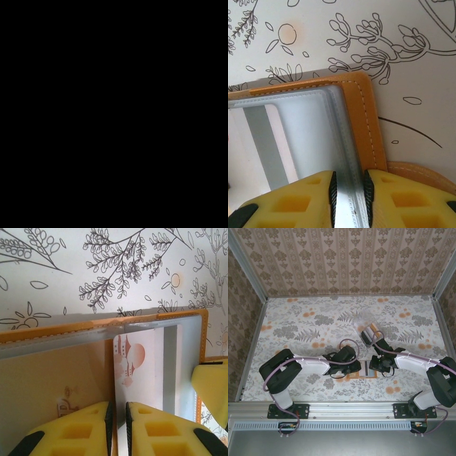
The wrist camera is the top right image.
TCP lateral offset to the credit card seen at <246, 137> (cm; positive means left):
5
